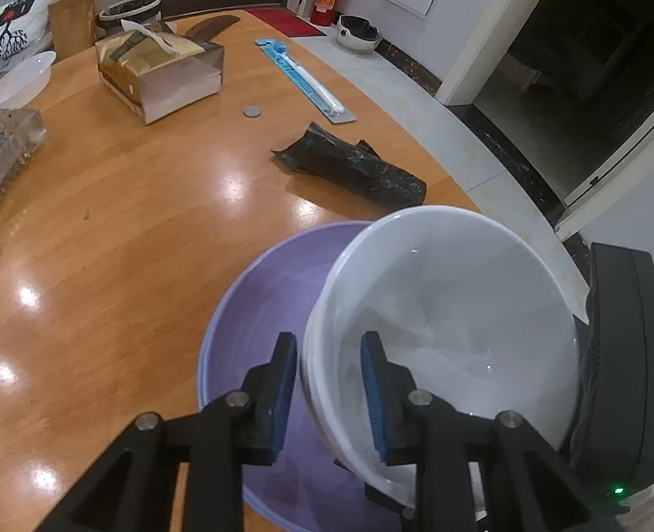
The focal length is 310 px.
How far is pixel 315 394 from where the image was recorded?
8.1cm

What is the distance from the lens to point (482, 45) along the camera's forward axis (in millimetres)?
969

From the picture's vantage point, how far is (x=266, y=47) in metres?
0.357

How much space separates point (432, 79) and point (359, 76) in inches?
15.48

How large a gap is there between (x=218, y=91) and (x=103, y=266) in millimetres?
226

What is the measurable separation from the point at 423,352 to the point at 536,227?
51.14 inches

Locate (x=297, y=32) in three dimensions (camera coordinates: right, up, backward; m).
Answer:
(-0.170, 1.322, -1.356)

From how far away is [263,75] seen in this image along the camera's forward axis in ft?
1.059

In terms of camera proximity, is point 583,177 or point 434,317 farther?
point 583,177

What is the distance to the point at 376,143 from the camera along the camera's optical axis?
0.307 meters

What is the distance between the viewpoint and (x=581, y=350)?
0.099 meters

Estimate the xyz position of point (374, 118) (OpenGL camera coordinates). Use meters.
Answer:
(0.056, 0.174, -0.328)

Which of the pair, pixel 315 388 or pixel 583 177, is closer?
pixel 315 388

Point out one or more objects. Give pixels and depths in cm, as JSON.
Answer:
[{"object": "white bowls", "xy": [446, 323], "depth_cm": 14.5}, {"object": "table", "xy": [107, 249], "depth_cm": 18.8}, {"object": "purple plate", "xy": [261, 323], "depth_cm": 17.5}]

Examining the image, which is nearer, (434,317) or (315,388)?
(315,388)

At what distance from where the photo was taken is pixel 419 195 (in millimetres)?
243

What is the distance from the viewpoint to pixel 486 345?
13.8 cm

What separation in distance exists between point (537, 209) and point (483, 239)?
1.397m
